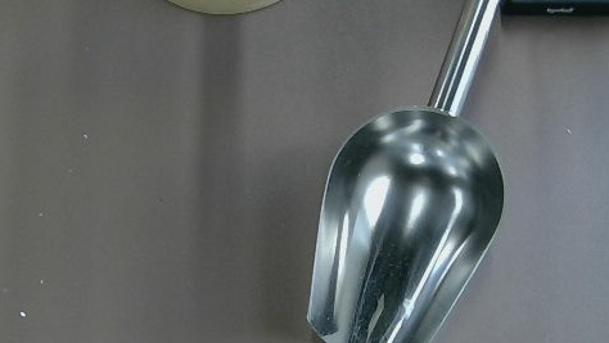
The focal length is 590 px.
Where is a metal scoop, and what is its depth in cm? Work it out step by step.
Location: (414, 190)
Edges: (355, 133), (498, 169)
Apparent size = √((498 − 355)² + (169 − 133)²) = 147 px
Actual size ≈ 8.0 cm
Depth = focal length × actual size / apparent size = 590 × 8.0 / 147 = 32.1 cm
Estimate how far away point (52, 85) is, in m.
0.385
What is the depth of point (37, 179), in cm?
38.0
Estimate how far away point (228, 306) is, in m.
0.367
